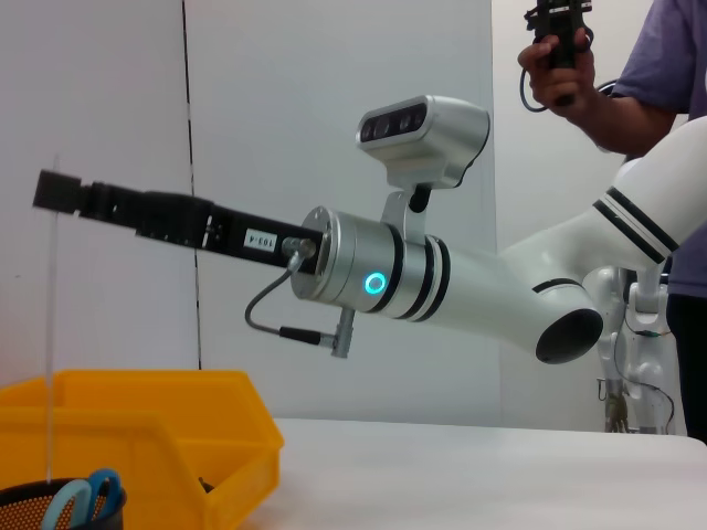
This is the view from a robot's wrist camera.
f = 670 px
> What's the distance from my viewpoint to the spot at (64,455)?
47.7 cm
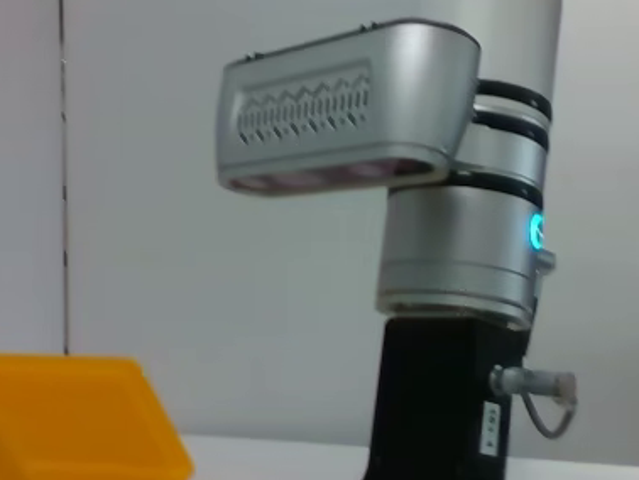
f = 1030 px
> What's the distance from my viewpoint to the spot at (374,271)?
84.9 cm
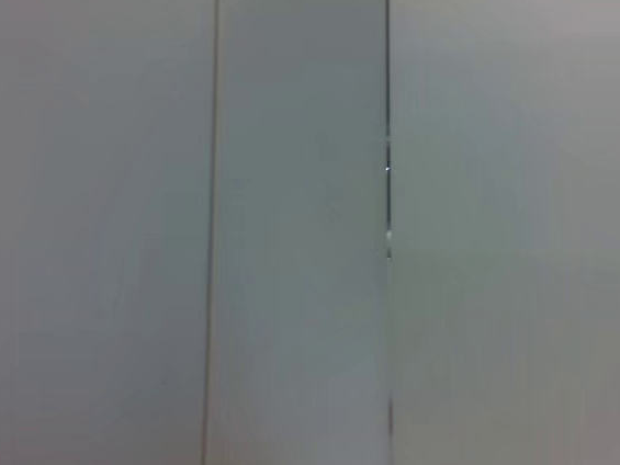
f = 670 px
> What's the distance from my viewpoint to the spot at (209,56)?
56.0 cm
